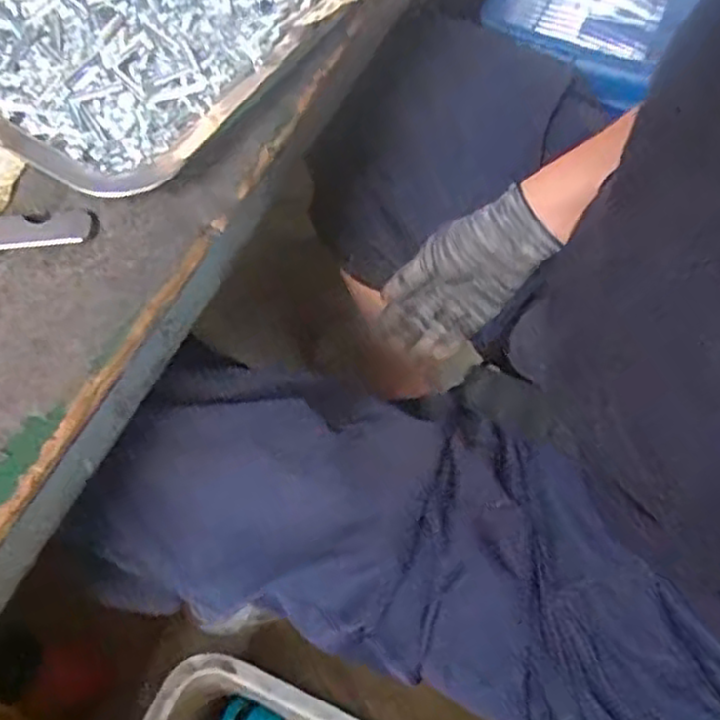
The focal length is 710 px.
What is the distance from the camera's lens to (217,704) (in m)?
0.67

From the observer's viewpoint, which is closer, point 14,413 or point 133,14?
point 14,413

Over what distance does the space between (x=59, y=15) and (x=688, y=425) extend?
1.192 feet

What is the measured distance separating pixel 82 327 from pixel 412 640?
0.861 feet

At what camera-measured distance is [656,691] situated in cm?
37.5

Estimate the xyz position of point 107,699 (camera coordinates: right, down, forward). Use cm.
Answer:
(-29.1, 39.1, 76.7)

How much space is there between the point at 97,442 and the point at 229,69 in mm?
201

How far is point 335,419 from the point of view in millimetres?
444

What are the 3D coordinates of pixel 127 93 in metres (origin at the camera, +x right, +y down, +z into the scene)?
(-0.117, -0.131, 0.362)

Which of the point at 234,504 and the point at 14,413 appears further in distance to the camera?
the point at 234,504

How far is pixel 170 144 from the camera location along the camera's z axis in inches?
13.81

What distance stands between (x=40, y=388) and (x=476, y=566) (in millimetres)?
255

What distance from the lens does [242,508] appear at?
0.40 metres

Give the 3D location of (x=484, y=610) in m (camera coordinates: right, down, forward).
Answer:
(0.071, 0.146, 0.406)

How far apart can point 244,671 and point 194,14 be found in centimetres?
44.6

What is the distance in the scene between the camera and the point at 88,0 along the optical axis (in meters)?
0.39

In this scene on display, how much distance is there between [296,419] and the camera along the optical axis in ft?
1.43

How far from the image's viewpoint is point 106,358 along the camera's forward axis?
0.31 meters

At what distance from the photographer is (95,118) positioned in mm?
354

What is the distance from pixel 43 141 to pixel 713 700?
430 mm
